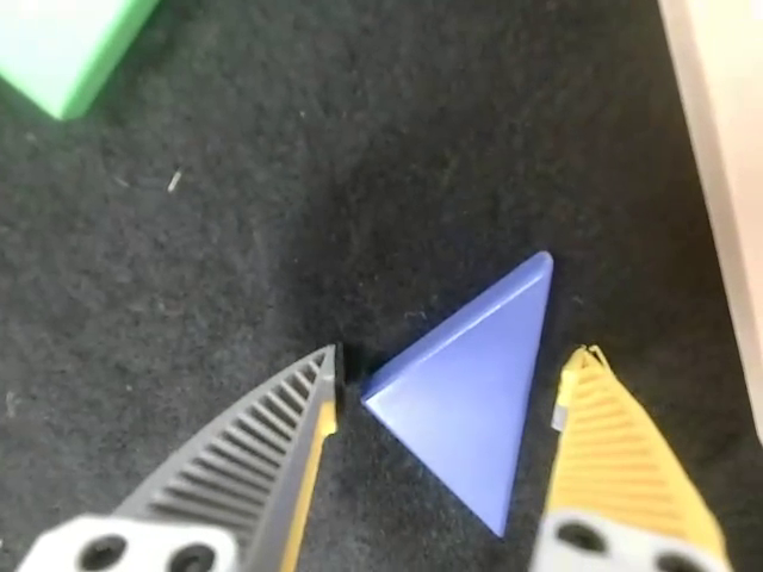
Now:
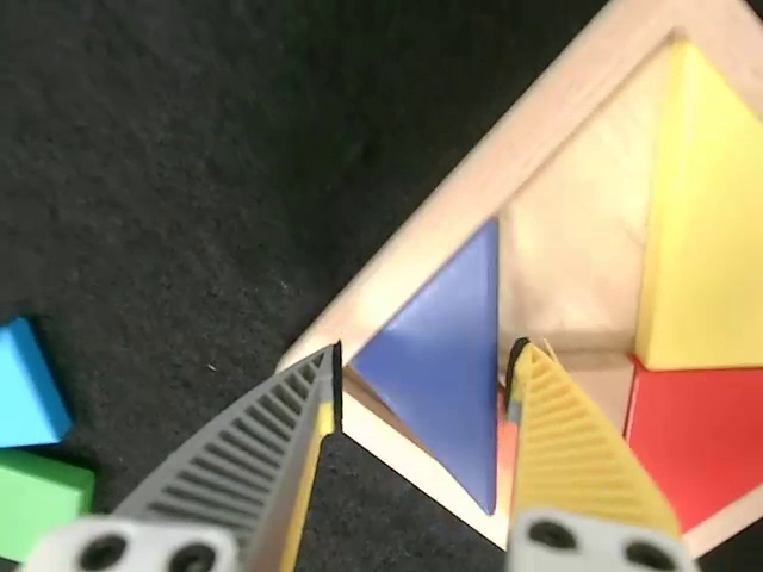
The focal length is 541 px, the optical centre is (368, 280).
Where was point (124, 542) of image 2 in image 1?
on the gripper
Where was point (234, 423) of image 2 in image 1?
on the gripper
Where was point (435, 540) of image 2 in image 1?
[621, 271]
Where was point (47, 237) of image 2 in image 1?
out of view
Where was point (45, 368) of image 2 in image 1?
out of view
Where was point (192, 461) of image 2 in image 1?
on the gripper
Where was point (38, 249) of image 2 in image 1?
out of view
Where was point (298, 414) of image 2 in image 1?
on the gripper
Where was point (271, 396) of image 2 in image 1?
on the gripper
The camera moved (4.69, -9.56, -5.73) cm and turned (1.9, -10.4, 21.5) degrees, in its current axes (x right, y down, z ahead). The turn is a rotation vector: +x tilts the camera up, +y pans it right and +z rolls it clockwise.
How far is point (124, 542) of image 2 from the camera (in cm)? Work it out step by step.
In image 1: it moves with the camera, so can't triangulate
Depth by eye ≈ 7.1 cm
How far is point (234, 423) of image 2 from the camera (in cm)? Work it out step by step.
In image 1: it moves with the camera, so can't triangulate
Depth by eye ≈ 9.7 cm
